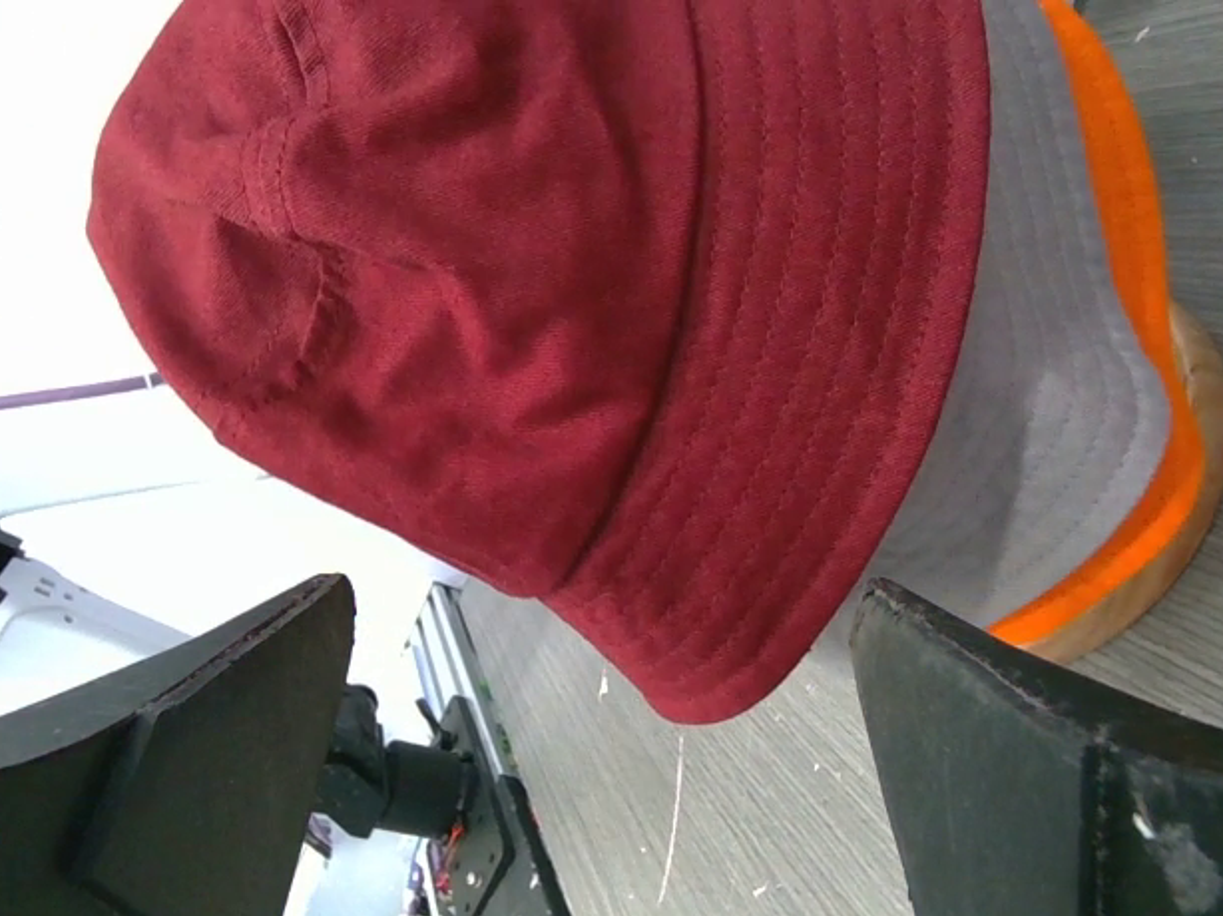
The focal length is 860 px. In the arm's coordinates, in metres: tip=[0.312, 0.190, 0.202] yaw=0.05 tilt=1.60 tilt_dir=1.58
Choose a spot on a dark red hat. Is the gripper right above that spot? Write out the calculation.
Dark red hat: pixel (576, 259)
Spot straight below the gripper: (1189, 828)
Offset right in the image ≈ 0.021 m, after correcting for the viewing angle (in raw pixels, the point is left of the landing spot)
Offset up in the image ≈ 0.060 m
Image right, in the arm's axes = (cos(yaw), sin(yaw)) = (cos(0.05), sin(0.05)) = (0.999, 0.050)
Image up, in the arm's axes = (-sin(yaw), cos(yaw)) = (-0.050, 0.999)
Move = offset right · image right + offset up · image up = 0.021 · (0.999, 0.050) + 0.060 · (-0.050, 0.999) = (0.018, 0.061) m
Goal = tip + move = (0.312, 0.190) + (0.018, 0.061) = (0.330, 0.251) m
Distance to move = √(0.018² + 0.061²) = 0.064 m
Lined up (within 0.02 m)? 0.064 ≥ 0.02, so no
